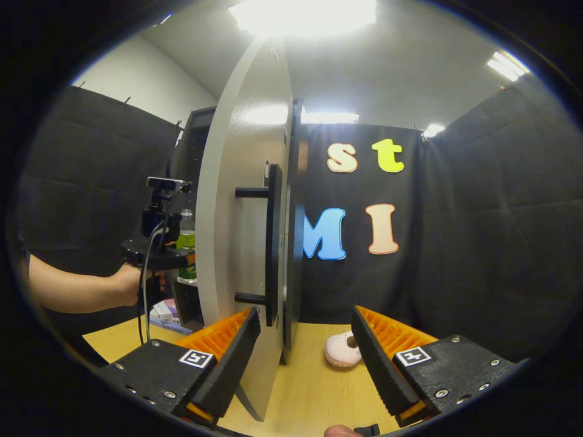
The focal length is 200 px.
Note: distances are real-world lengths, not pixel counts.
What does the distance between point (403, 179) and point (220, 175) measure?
43.60 inches

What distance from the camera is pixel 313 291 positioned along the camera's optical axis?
34.40 inches

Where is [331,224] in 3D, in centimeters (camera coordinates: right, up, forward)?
(19.9, -3.2, 94.0)

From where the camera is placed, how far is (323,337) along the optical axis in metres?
0.622

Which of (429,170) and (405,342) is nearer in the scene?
(405,342)

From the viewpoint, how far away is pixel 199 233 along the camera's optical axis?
0.127 meters

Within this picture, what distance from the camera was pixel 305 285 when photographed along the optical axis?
88.7 cm

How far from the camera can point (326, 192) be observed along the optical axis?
1.026m

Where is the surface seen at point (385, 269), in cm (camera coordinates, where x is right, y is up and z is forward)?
(46.9, -28.9, 86.2)

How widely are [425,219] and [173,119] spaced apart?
154.3cm

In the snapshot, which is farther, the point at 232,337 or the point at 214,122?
the point at 214,122

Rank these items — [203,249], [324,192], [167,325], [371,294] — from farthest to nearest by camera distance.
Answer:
[324,192]
[371,294]
[167,325]
[203,249]

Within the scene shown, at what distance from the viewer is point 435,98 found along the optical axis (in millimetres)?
880

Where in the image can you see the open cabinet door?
[237, 243]

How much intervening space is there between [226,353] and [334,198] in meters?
0.988

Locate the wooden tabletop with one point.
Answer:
[310,388]

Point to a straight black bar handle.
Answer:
(273, 243)

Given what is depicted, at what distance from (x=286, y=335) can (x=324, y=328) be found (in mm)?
321

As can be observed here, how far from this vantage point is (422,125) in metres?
1.111

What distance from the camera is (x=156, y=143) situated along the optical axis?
0.652 metres

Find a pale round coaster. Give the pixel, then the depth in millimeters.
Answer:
(343, 351), 443 millimeters
